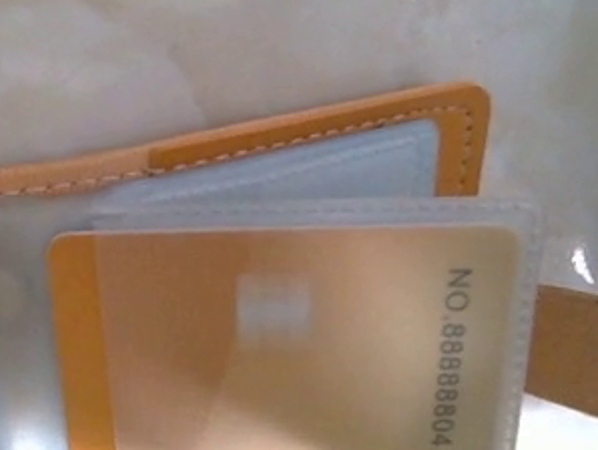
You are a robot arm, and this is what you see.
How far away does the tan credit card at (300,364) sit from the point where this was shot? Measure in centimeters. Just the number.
9.2

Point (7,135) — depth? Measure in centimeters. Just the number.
8.9

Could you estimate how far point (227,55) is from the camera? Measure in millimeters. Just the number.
104

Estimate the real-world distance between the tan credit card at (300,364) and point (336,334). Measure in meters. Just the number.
0.006

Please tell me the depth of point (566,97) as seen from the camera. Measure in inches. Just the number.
6.0

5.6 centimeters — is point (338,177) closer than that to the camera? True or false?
false

